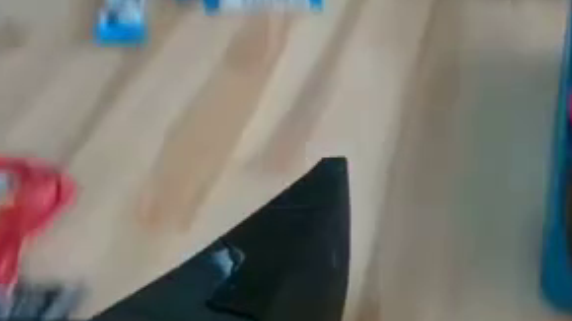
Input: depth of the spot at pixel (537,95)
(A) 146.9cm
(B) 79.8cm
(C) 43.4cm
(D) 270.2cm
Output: C
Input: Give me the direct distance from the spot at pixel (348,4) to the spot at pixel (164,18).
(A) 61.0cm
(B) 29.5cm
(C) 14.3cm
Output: C
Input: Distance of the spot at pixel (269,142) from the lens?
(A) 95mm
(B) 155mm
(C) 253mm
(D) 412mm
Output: D
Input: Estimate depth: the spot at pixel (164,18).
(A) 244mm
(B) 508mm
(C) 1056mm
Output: B
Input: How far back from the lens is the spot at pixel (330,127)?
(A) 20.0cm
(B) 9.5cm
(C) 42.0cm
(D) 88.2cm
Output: C
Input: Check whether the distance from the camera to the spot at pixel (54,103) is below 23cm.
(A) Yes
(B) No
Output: B
